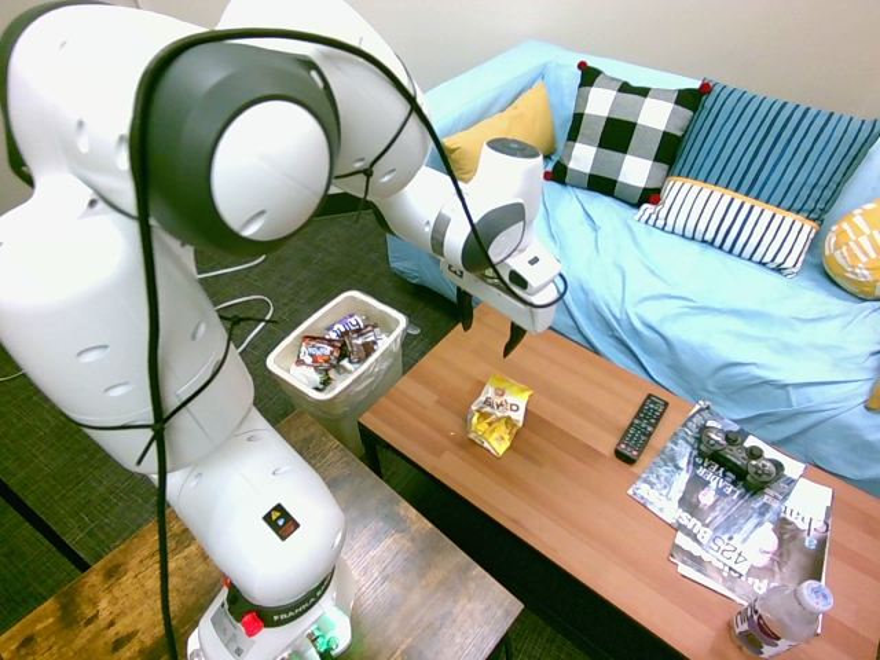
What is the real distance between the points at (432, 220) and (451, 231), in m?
0.030
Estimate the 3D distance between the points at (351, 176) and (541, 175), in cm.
32.0
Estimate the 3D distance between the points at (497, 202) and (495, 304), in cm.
21.6
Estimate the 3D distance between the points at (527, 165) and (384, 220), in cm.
18.8
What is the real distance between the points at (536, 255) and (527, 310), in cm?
7.9
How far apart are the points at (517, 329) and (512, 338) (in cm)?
2.7
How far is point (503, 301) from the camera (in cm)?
79.1
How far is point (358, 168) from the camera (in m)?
0.415
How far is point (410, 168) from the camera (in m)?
0.438
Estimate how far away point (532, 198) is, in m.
0.671
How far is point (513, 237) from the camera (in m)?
0.647
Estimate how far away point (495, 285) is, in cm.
79.0
